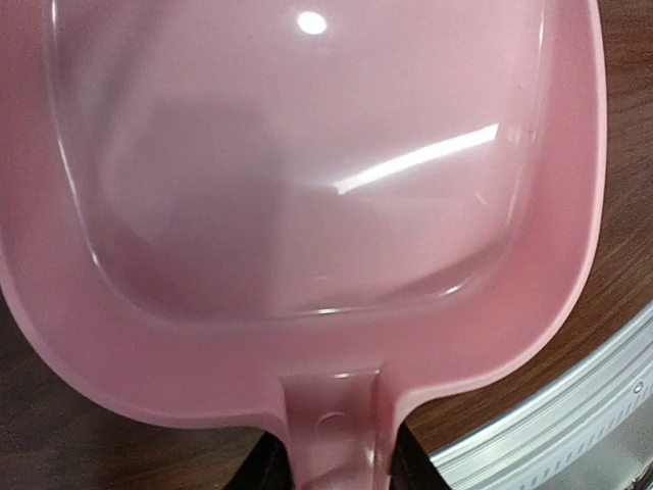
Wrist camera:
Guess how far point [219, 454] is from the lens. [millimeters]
111 mm
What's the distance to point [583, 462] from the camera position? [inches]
8.0 in
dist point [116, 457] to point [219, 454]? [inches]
1.8 in
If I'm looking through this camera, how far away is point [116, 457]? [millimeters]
103 mm
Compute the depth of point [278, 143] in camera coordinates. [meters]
0.080 m
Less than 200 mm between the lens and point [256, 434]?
yes
